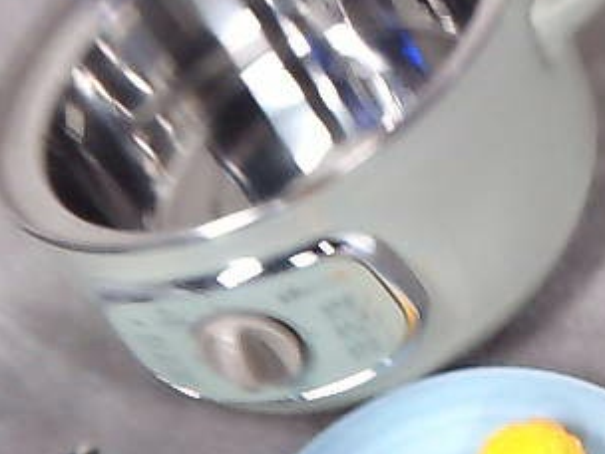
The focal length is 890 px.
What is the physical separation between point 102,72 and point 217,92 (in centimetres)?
6.1

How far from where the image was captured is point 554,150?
13.53 inches

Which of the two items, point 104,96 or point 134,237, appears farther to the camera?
point 104,96

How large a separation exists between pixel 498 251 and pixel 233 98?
0.200 metres

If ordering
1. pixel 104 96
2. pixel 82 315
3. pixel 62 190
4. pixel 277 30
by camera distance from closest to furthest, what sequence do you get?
pixel 62 190 < pixel 104 96 < pixel 277 30 < pixel 82 315

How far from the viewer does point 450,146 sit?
30.5 cm

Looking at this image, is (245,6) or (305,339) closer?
(305,339)

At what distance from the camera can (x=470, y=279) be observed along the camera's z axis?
334 mm

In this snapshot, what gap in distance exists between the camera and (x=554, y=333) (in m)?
0.372

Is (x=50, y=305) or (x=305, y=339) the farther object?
(x=50, y=305)

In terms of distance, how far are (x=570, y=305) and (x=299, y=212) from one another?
14.5 cm

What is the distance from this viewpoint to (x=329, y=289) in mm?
310

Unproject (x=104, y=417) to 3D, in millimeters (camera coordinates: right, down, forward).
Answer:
(-99, 96, 465)

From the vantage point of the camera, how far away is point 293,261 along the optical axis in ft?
0.997

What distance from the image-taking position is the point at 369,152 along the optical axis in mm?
295

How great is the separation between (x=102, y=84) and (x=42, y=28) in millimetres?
34

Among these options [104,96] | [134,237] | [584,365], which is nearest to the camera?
[134,237]

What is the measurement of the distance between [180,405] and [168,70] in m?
0.165

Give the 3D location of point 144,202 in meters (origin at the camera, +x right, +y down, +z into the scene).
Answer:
(-0.073, -0.011, 0.434)

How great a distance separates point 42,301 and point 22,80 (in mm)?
165

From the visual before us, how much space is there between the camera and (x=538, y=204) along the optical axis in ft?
1.121

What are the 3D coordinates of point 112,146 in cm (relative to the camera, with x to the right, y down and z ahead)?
(-8.7, -3.7, 43.7)

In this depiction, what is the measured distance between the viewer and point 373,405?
36.0 cm
